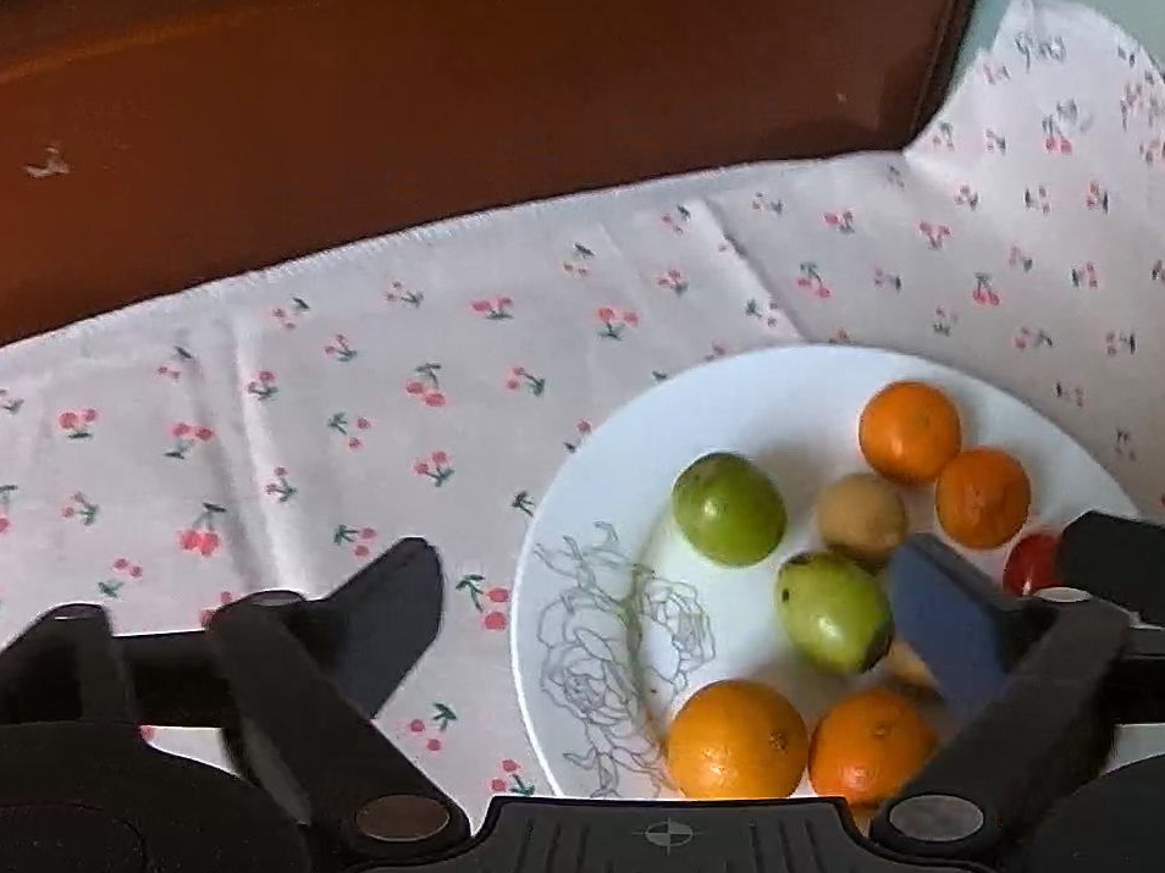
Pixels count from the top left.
Is it true that the part of the white plate at (793, 386) is anywhere but the left half of the image? Answer: yes
Suppose the photo fades out column by column, beginning on the right. Is the brown wooden cabinet at (402, 26) gone before the middle of the picture? Answer: no
